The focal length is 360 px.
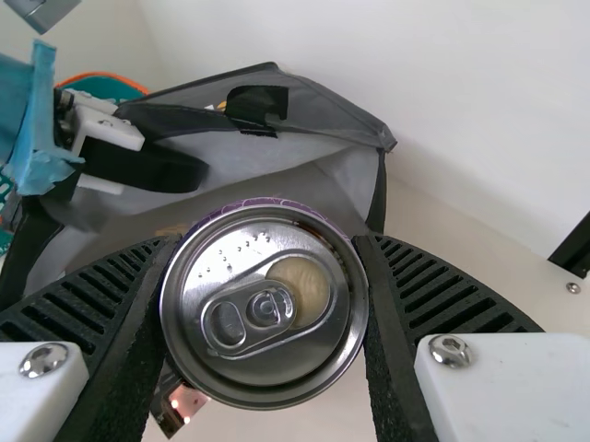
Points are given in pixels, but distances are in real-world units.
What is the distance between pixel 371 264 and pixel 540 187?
377 millimetres

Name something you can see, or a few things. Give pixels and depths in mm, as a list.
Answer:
- teal basket (107,86): 693 mm

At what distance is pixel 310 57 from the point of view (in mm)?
508

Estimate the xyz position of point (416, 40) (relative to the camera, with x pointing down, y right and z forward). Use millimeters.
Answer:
(-191, 128, 381)

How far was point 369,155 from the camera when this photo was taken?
0.253 meters

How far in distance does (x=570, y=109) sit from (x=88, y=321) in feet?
1.295

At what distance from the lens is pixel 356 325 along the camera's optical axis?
98 mm

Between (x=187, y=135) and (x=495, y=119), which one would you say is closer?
(x=187, y=135)

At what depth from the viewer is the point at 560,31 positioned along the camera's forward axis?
289mm

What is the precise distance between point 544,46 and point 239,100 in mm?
265

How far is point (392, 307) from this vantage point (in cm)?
8.4

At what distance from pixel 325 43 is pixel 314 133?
283 millimetres

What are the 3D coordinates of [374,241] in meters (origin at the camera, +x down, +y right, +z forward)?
(0.007, 0.024, 0.111)

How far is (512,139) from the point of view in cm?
37.5

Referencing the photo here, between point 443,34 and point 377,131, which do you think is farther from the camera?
point 443,34

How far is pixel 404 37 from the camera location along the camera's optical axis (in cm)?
38.8

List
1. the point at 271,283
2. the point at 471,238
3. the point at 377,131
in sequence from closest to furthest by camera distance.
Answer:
the point at 271,283 < the point at 377,131 < the point at 471,238

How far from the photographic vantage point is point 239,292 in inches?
3.73
